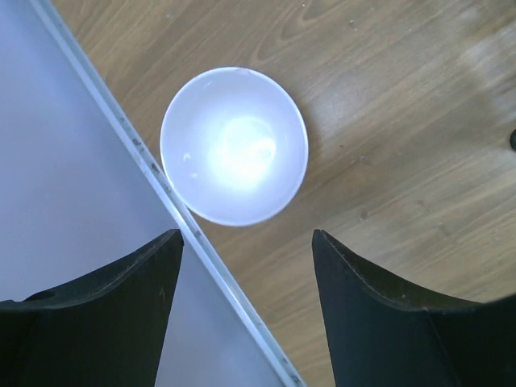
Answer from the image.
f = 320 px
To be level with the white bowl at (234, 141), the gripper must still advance 14cm.
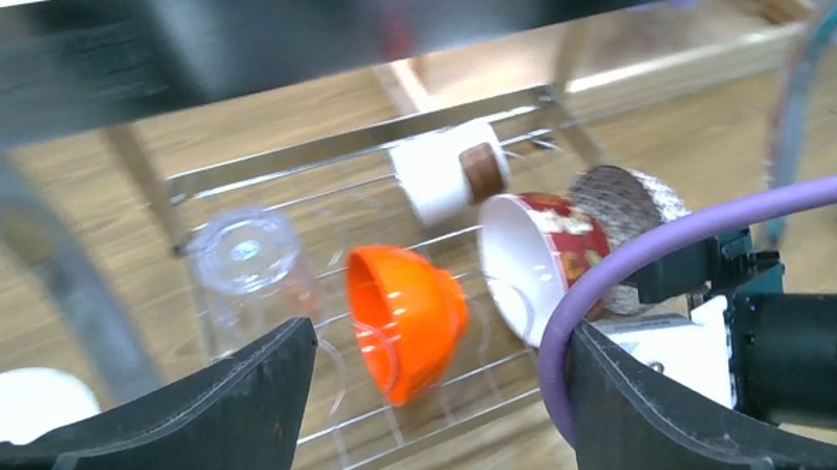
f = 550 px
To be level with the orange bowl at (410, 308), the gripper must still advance 11cm.
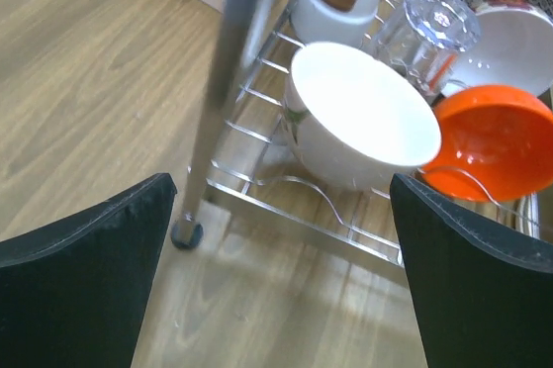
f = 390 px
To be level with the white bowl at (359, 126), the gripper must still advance 8cm.
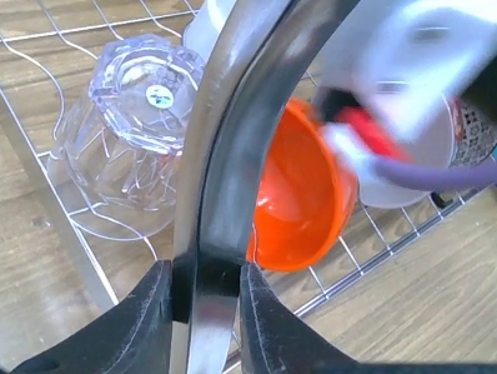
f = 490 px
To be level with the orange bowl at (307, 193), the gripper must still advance 12cm.
